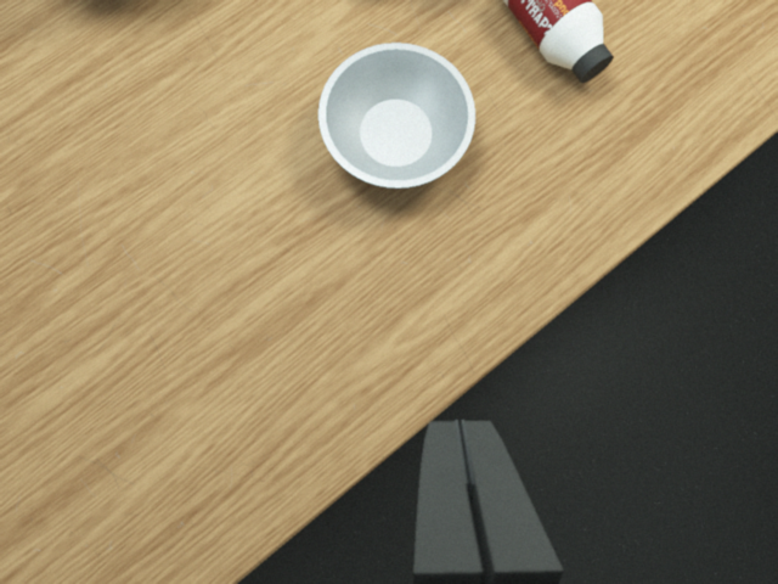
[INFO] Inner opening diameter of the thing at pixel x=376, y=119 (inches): 4.3 in
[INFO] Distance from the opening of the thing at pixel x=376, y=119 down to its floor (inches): 1.2 in
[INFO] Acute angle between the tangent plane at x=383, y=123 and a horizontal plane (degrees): 0°
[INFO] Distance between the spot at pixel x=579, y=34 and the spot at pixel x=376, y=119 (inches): 6.7 in
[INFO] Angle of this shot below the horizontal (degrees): 80°
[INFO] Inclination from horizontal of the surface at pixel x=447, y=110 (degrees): 45°
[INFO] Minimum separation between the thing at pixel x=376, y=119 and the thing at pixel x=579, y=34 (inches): 3.1 in
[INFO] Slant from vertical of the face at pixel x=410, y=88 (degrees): 51°
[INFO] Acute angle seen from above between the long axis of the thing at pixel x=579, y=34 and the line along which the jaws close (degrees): 60°
